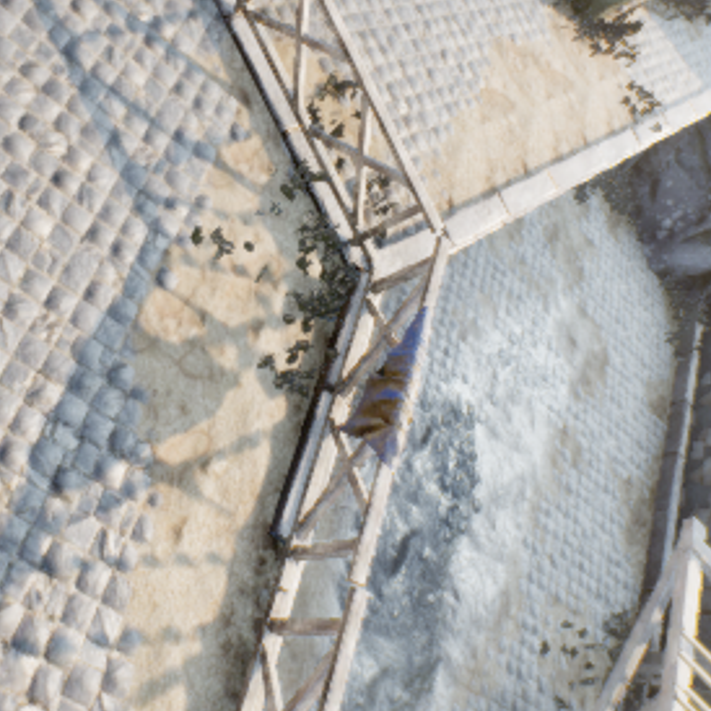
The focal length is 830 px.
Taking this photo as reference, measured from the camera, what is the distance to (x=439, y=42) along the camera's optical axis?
11346 millimetres

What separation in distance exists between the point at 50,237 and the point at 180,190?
58.0 inches

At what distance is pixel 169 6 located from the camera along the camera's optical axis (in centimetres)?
818

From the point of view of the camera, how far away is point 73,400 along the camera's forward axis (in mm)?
6540

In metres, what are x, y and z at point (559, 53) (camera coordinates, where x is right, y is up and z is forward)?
(3.34, 5.07, 13.58)

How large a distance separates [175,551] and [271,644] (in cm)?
107

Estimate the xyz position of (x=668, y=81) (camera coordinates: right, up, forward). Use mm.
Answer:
(5995, 5388, 16171)

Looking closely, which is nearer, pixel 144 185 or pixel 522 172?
pixel 144 185

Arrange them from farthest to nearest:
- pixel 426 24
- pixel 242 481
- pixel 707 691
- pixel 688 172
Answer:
pixel 688 172, pixel 707 691, pixel 426 24, pixel 242 481

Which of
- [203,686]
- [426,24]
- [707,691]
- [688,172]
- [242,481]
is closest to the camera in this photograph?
[203,686]

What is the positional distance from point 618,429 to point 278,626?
40.5 feet

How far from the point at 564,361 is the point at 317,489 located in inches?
413

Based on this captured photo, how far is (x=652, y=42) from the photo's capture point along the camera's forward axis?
16.3 m

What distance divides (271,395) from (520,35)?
8.17 metres

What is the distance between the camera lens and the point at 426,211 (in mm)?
8206

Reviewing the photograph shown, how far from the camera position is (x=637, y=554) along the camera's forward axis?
1702cm

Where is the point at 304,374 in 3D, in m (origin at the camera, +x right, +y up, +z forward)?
(-0.52, -0.14, 8.10)

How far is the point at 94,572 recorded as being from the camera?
6371mm

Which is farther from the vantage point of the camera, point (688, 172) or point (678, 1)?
point (688, 172)

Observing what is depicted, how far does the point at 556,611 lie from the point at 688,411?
6358 mm

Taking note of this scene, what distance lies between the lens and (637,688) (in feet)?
50.8

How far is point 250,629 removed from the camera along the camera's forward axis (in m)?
7.18

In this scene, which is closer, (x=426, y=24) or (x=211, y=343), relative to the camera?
(x=211, y=343)
